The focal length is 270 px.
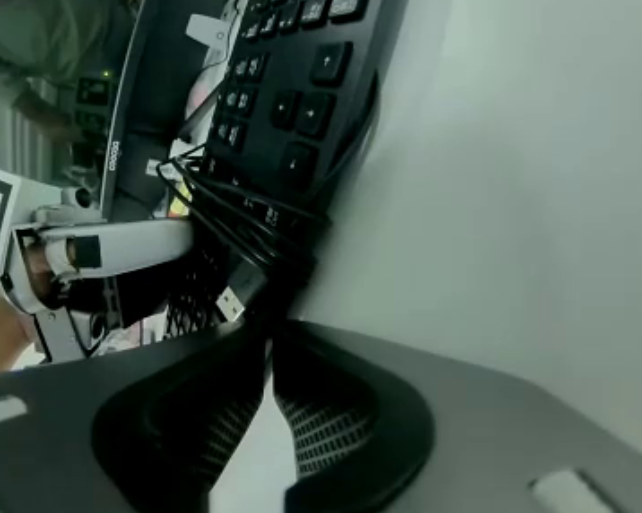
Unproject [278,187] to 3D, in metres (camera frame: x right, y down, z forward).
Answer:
(-0.018, -0.029, 0.113)

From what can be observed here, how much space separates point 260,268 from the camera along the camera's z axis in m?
0.115

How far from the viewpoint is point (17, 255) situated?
0.102m

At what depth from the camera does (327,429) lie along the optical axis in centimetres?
8.6

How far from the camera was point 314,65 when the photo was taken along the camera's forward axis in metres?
0.093

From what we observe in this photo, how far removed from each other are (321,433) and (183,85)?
43.4 cm

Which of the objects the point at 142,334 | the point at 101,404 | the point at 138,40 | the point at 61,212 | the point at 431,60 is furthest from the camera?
the point at 142,334

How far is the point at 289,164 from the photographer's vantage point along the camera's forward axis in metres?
0.108

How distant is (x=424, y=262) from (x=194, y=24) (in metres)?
0.408

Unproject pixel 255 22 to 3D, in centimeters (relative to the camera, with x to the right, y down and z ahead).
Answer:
(-3.2, -12.7, 10.9)

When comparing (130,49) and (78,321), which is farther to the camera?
(130,49)

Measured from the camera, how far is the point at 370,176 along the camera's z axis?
91mm

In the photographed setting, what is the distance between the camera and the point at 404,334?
0.082 meters

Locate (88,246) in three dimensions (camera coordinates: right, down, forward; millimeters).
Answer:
(-132, 2, 123)

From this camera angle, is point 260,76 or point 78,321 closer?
point 260,76

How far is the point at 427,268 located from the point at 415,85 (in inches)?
2.20

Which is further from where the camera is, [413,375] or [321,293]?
[321,293]

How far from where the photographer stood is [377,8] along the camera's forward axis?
6.4cm

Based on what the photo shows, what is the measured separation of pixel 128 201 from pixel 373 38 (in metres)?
0.436

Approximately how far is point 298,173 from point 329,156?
0.080ft

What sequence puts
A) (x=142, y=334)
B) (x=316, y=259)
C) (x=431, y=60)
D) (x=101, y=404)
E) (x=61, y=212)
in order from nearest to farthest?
(x=101, y=404) < (x=431, y=60) < (x=316, y=259) < (x=61, y=212) < (x=142, y=334)

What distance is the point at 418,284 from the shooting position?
0.078 metres

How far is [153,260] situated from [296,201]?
0.102 metres
